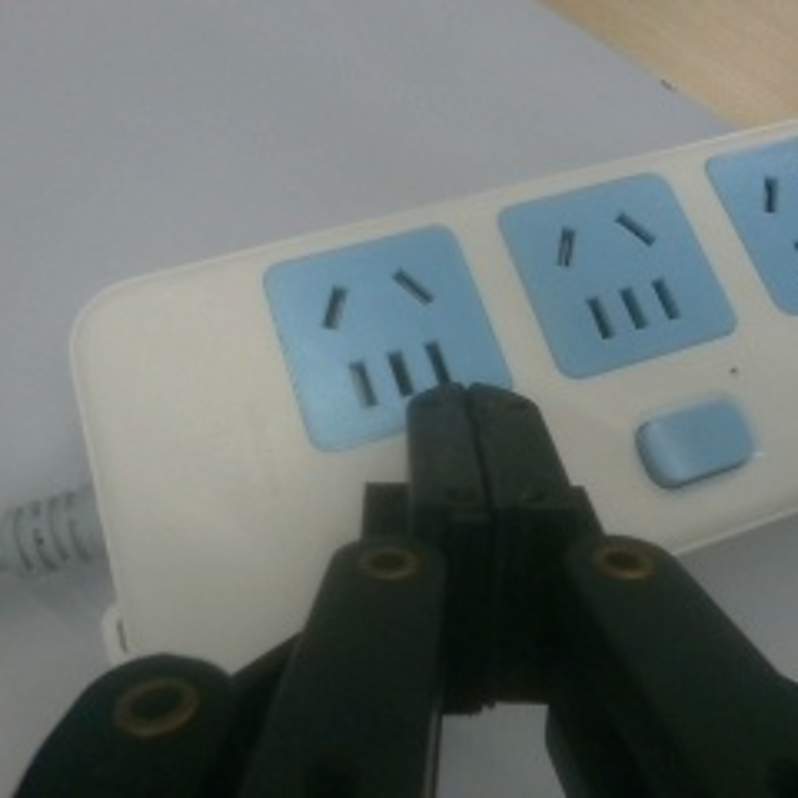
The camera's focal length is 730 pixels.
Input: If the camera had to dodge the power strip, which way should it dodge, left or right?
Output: left
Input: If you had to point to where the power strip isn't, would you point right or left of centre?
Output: left
